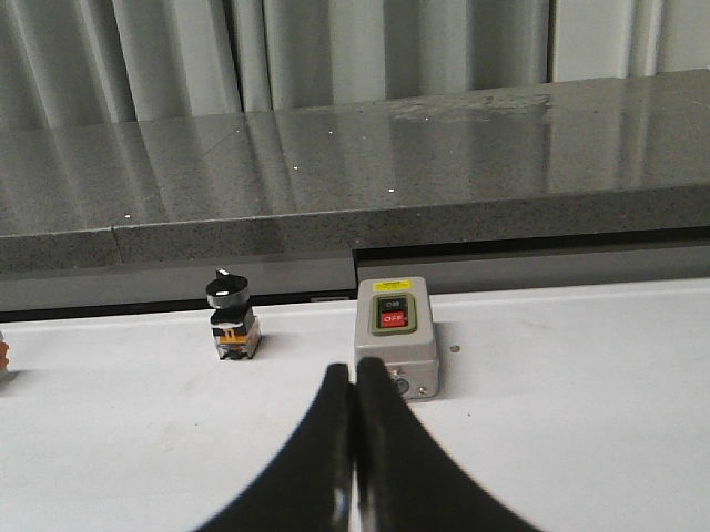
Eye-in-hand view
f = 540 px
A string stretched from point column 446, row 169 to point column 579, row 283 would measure 17.6 centimeters.
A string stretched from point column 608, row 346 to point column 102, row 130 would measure 94.5 centimeters.
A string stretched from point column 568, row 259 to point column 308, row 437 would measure 47.5 centimeters.
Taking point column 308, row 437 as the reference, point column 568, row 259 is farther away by 42.6 centimeters.
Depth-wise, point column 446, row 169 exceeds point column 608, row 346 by 15.6 centimeters.
